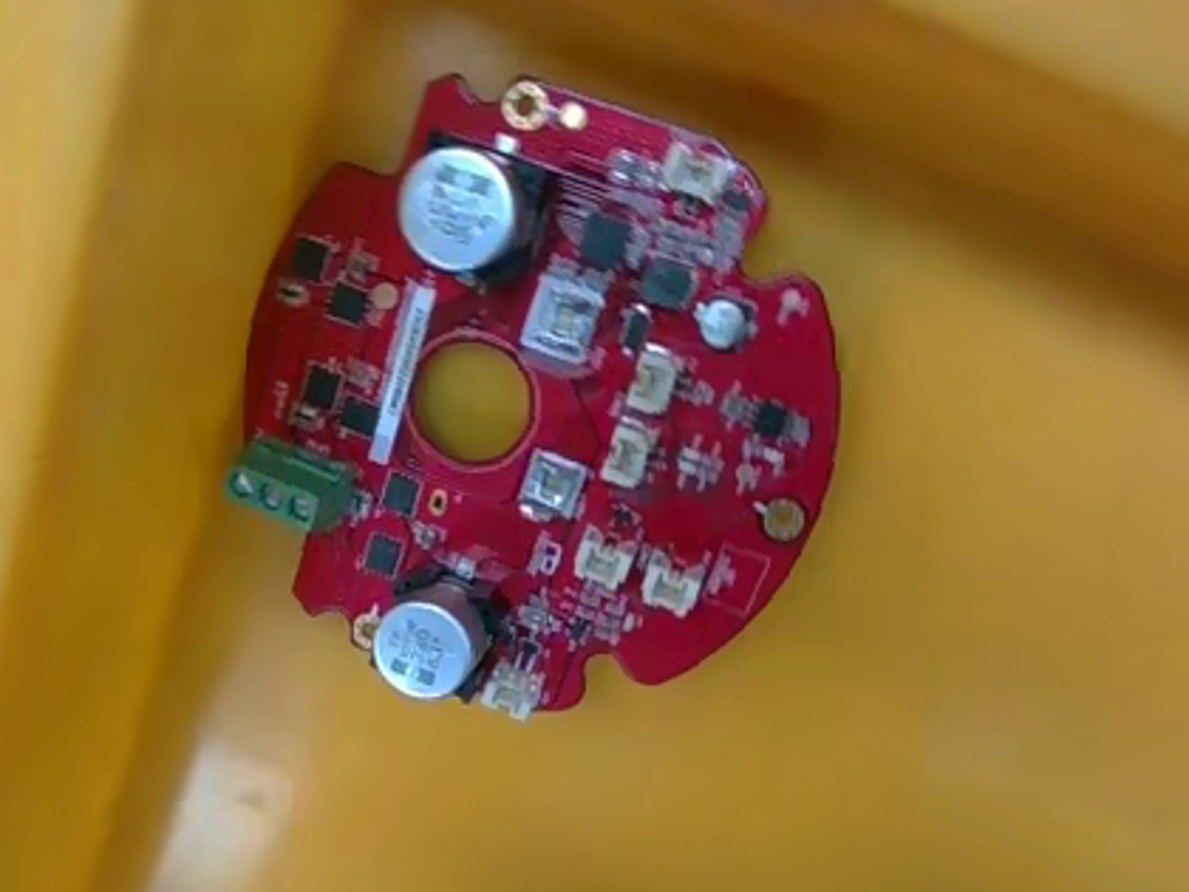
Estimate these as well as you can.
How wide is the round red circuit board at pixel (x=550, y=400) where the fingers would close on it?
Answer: Approx. 9.2 centimetres.
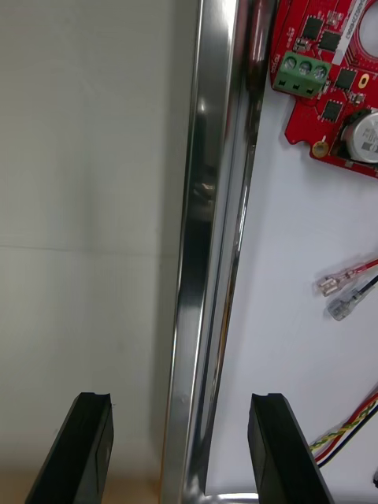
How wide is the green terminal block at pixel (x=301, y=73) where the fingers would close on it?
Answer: Approx. 1.5 centimetres.
